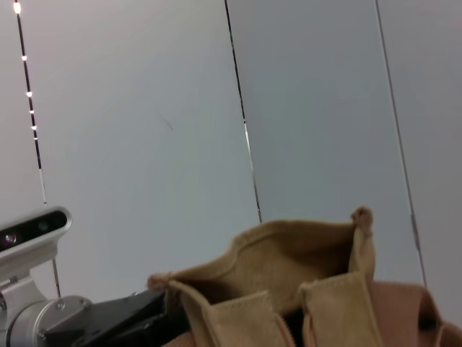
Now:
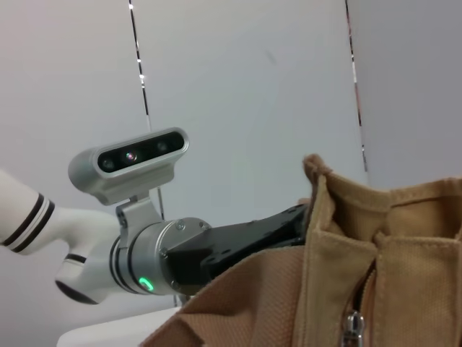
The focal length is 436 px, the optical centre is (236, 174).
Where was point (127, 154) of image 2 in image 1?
[6, 236]
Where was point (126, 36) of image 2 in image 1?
[21, 105]
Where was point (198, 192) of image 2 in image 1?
[98, 258]
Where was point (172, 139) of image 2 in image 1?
[55, 218]
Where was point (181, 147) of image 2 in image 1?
[64, 225]
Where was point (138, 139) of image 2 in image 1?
[19, 221]
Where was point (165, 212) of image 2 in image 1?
[62, 280]
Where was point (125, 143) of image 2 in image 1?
[5, 226]
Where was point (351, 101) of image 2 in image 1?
[245, 163]
